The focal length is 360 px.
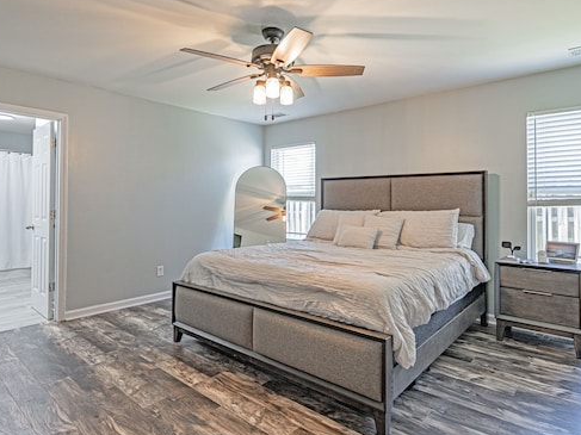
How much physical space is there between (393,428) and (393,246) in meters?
1.97

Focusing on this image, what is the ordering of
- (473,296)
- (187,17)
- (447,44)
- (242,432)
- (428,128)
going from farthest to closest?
(428,128) > (473,296) > (447,44) > (187,17) > (242,432)

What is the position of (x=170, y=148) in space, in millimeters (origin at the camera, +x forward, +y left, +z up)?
(4775, 1605, 921)

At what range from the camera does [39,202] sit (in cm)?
421

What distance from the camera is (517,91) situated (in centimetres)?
369

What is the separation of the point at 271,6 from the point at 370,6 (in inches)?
25.3

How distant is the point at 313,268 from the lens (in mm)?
2638

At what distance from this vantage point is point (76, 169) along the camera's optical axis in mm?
3927

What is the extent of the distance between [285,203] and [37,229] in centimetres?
330

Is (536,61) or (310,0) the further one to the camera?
(536,61)

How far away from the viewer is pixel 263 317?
2.58m

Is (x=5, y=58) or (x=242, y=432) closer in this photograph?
(x=242, y=432)

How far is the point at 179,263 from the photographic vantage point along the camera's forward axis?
4.93 meters

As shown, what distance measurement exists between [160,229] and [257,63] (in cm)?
285

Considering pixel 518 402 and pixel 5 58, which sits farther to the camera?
pixel 5 58

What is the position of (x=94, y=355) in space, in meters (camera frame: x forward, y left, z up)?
(2.99, 1.63, -1.16)

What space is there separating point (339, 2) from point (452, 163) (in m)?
2.51

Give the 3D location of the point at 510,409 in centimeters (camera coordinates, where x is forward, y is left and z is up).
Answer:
(224, -136, -119)

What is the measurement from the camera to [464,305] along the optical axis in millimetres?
3232

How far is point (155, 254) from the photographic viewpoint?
184 inches

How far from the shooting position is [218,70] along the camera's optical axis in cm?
349

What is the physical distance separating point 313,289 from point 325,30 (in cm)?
188

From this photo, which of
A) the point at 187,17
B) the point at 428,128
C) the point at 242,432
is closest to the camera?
the point at 242,432
